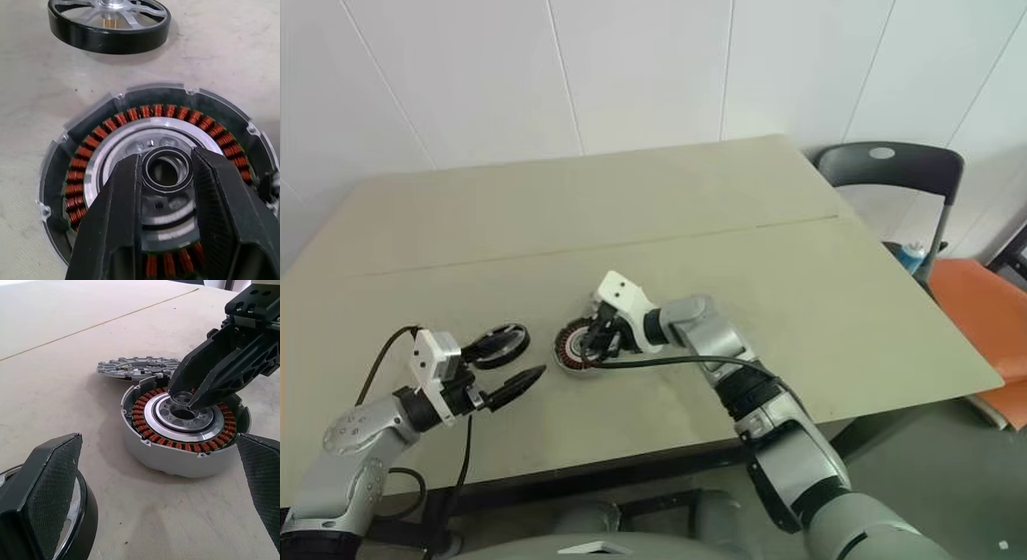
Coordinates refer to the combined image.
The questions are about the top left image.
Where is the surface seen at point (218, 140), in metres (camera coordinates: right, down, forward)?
(0.034, 0.000, 0.117)

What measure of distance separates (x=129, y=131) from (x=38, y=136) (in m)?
0.066

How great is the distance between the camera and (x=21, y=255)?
119mm

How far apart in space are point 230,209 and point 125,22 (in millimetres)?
159

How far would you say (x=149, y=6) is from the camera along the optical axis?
0.686 feet

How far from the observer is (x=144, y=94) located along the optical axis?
0.439 ft

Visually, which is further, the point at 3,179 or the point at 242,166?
the point at 3,179

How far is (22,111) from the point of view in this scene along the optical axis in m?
0.170

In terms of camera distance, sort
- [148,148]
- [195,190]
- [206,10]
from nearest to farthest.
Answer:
[195,190]
[148,148]
[206,10]

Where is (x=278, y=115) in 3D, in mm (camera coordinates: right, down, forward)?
(78, -13, 146)

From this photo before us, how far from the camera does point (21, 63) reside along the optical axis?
196 mm

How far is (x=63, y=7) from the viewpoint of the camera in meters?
0.172

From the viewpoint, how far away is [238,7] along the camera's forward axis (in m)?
0.216

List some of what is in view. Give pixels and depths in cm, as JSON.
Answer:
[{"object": "spoked rotor", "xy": [108, 19], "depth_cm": 18.1}]

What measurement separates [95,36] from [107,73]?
0.100 ft

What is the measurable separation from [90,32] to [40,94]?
0.054m

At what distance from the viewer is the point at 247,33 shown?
7.66 inches

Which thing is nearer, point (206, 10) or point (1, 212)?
point (1, 212)
